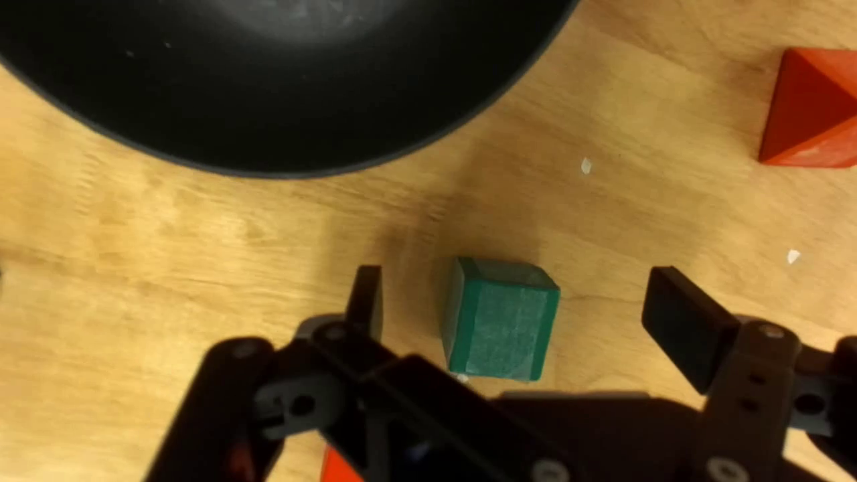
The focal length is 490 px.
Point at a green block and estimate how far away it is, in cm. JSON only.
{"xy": [506, 328], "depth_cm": 18.4}
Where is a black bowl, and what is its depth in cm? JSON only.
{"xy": [281, 126], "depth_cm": 15.1}
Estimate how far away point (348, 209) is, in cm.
19.7
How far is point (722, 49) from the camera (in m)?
0.190
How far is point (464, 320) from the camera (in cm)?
18.3
